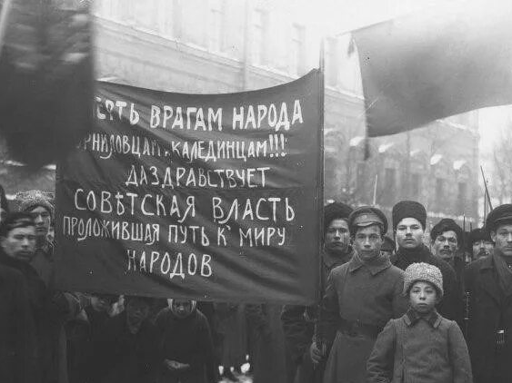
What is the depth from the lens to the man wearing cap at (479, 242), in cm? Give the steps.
Opposite edges: (478, 228), (478, 259)
Actual size across the view ≈ 32.1 cm
Size in the image = 259 − 228 = 31 px
Focal length ≈ 810 px
Depth = focal length × actual size ÷ size in the image = 810 × 32.1 ÷ 31 = 838.7 cm
